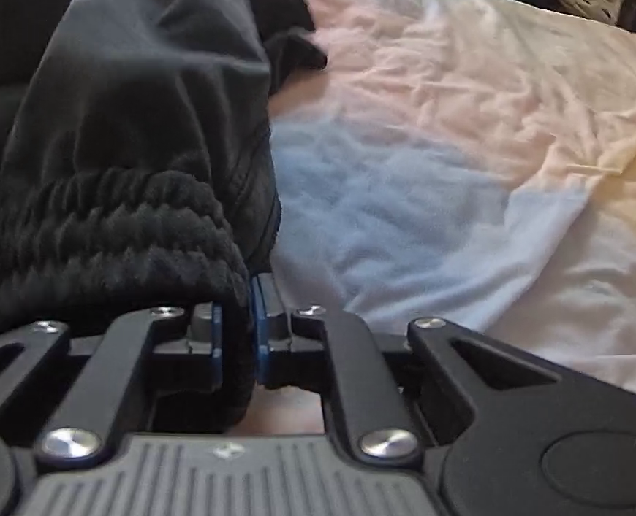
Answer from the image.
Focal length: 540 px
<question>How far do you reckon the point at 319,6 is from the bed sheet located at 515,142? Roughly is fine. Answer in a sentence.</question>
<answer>The point at 319,6 and the bed sheet located at 515,142 are 265 mm apart.</answer>
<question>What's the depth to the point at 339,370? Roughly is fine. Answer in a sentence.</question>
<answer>From the lens, the point at 339,370 is about 79 mm away.</answer>
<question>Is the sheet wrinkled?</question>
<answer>Yes, the sheet has many wrinkles.</answer>
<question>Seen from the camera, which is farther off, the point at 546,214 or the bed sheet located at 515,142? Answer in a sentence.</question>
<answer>Checking the point at 546,214 against the bed sheet located at 515,142, the farther from the camera turns out to be the bed sheet located at 515,142.</answer>
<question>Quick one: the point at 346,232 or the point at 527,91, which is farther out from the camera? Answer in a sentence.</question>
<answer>Between the point at 346,232 and the point at 527,91, the one that lies farther from the camera is the point at 527,91.</answer>
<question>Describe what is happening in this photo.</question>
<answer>A black gripper is holding the edge of a dark fabric item with a gathered, elastic-looking band. Beneath it is a wrinkled sheet in soft pastel colours.</answer>
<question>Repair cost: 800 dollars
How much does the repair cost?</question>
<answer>The repair costs 800 dollars.</answer>
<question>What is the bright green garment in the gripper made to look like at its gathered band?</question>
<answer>The garment is black, not green; its band looks ruffled.</answer>
